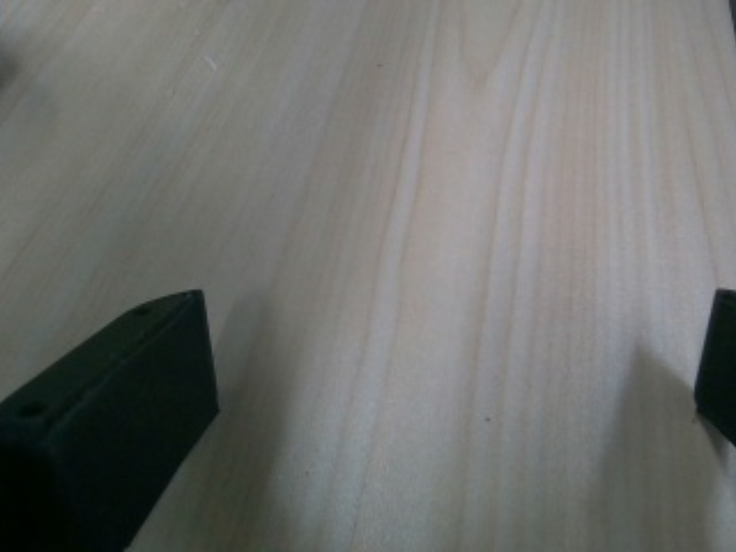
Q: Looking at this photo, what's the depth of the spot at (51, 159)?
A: About 5.1 in
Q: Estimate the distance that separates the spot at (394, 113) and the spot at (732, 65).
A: About 4.0 in
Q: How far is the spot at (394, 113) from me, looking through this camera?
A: About 5.3 in
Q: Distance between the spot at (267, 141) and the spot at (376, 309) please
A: About 2.2 in
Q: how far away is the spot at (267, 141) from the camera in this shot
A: About 5.2 in
